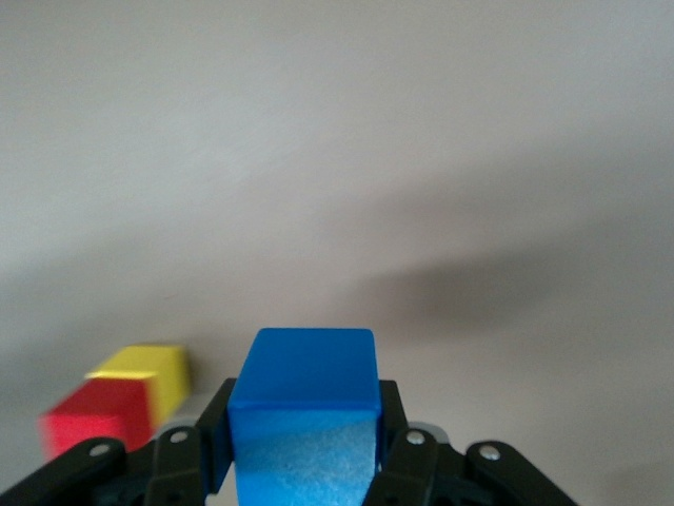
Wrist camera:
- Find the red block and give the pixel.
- (x=97, y=428)
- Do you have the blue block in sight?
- yes
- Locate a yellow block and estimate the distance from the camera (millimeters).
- (x=147, y=371), 313 millimeters
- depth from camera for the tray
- no tray in this image
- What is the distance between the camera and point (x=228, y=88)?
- roughly 301 millimeters
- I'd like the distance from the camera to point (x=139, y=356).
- roughly 335 millimeters
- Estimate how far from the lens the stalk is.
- no stalk in view
